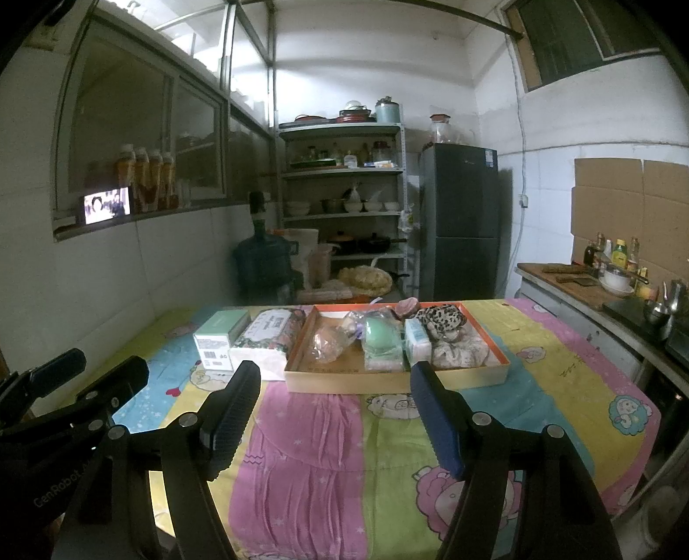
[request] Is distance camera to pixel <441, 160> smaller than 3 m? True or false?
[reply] True.
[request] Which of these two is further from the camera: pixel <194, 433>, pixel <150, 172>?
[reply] Pixel <150, 172>.
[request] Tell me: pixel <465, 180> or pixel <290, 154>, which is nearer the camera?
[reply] Pixel <465, 180>.
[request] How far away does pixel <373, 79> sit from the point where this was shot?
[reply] 2.08 m.
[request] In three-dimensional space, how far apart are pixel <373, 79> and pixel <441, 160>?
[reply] 1.18 m.
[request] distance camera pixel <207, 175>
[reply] 1.08 m.
